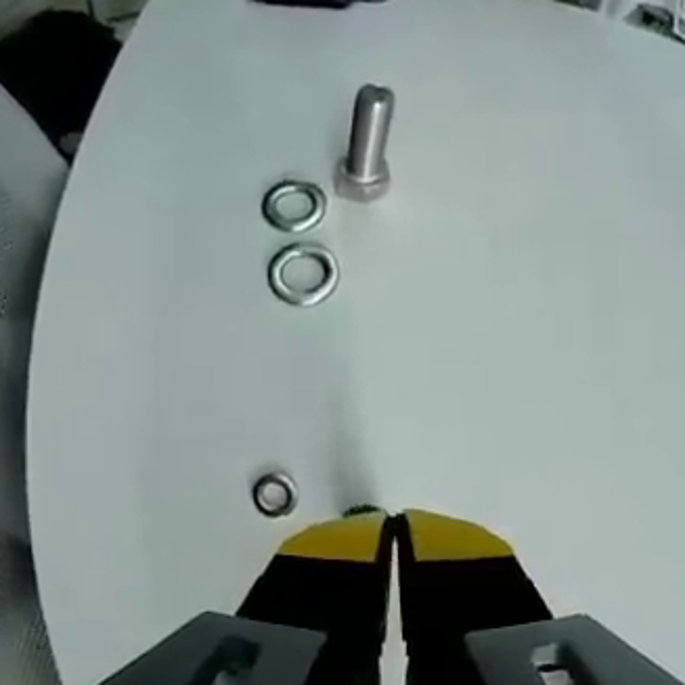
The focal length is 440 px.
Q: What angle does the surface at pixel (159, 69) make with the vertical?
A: 90 deg
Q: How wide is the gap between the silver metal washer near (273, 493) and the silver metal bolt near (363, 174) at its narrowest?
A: 14.8 cm
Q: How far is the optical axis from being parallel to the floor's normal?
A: 21 deg
